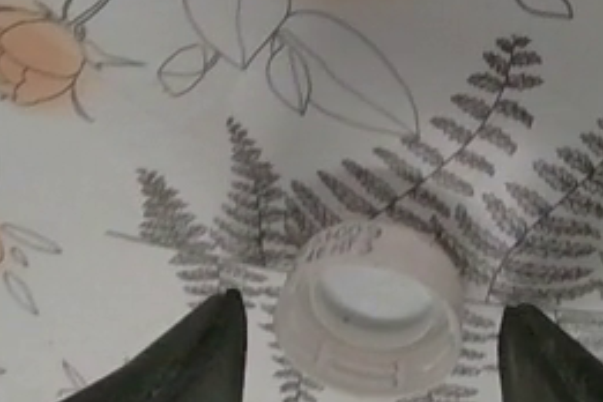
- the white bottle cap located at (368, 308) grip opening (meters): 0.030
